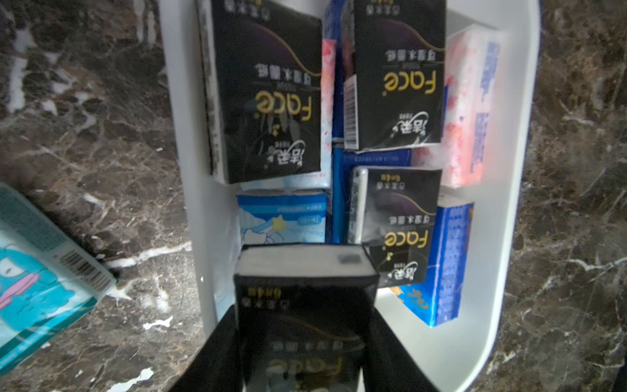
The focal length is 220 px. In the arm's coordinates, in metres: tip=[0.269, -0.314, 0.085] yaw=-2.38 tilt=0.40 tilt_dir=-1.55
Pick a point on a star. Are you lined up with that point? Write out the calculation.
Star: pixel (279, 224)
Spot straight below the gripper: (308, 315)
Gap right in the picture: about -0.006 m
Gap up in the picture: about 0.027 m
Picture right, in the arm's axes = (cos(yaw), sin(yaw)) = (cos(-2.38), sin(-2.38)) = (-0.724, -0.690)
Picture up, in the arm's axes = (-sin(yaw), cos(yaw)) = (0.690, -0.724)
Move = gap right * picture right + gap up * picture up = -0.006 * (-0.724, -0.690) + 0.027 * (0.690, -0.724) = (0.023, -0.015) m
Goal = tip + move = (0.269, -0.314) + (0.023, -0.015) = (0.292, -0.329) m
Distance to move = sqrt(0.023^2 + (-0.015)^2) = 0.027 m
Lined up (within 0.02 m)? 0.027 >= 0.02, so no
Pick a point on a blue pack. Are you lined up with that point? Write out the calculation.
Blue pack: pixel (448, 265)
Spot straight below the gripper: (308, 315)
Gap right in the picture: about 0.091 m
Gap up in the picture: about 0.001 m
Picture right, in the arm's axes = (cos(yaw), sin(yaw)) = (cos(-2.38), sin(-2.38)) = (-0.724, -0.690)
Picture up, in the arm's axes = (-sin(yaw), cos(yaw)) = (0.690, -0.724)
Move = gap right * picture right + gap up * picture up = 0.091 * (-0.724, -0.690) + 0.001 * (0.690, -0.724) = (-0.065, -0.064) m
Goal = tip + move = (0.269, -0.314) + (-0.065, -0.064) = (0.204, -0.378) m
Distance to move = sqrt((-0.065)^2 + (-0.064)^2) = 0.091 m
Lined up (within 0.02 m)? 0.091 >= 0.02, so no
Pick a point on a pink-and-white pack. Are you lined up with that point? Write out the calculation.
Pink-and-white pack: pixel (471, 102)
Spot straight below the gripper: (308, 315)
Gap right in the picture: about 0.092 m
Gap up in the picture: about 0.088 m
Picture right, in the arm's axes = (cos(yaw), sin(yaw)) = (cos(-2.38), sin(-2.38)) = (-0.724, -0.690)
Picture up, in the arm's axes = (-sin(yaw), cos(yaw)) = (0.690, -0.724)
Move = gap right * picture right + gap up * picture up = 0.092 * (-0.724, -0.690) + 0.088 * (0.690, -0.724) = (-0.006, -0.127) m
Goal = tip + move = (0.269, -0.314) + (-0.006, -0.127) = (0.263, -0.441) m
Distance to move = sqrt((-0.006)^2 + (-0.127)^2) = 0.127 m
Lined up (within 0.02 m)? 0.127 >= 0.02, so no
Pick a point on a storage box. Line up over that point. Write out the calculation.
Storage box: pixel (509, 204)
Spot straight below the gripper: (308, 315)
Gap right in the picture: about 0.115 m
Gap up in the picture: about 0.037 m
Picture right, in the arm's axes = (cos(yaw), sin(yaw)) = (cos(-2.38), sin(-2.38)) = (-0.724, -0.690)
Picture up, in the arm's axes = (-sin(yaw), cos(yaw)) = (0.690, -0.724)
Move = gap right * picture right + gap up * picture up = 0.115 * (-0.724, -0.690) + 0.037 * (0.690, -0.724) = (-0.058, -0.106) m
Goal = tip + move = (0.269, -0.314) + (-0.058, -0.106) = (0.211, -0.420) m
Distance to move = sqrt((-0.058)^2 + (-0.106)^2) = 0.121 m
Lined up before the move (within 0.02 m)? 0.121 >= 0.02, so no
